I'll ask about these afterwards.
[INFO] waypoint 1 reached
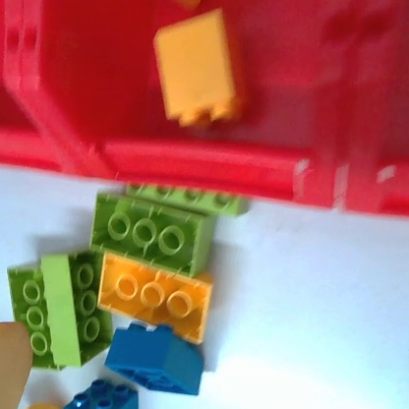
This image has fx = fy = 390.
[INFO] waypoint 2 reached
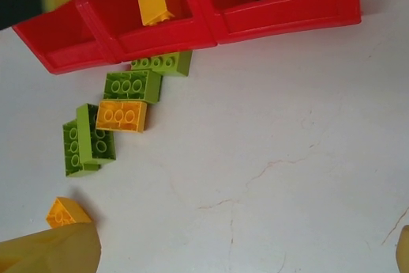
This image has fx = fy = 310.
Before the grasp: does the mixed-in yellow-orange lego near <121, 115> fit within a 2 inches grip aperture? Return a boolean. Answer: true
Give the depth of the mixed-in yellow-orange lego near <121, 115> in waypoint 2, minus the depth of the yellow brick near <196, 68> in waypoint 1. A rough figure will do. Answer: 6 inches
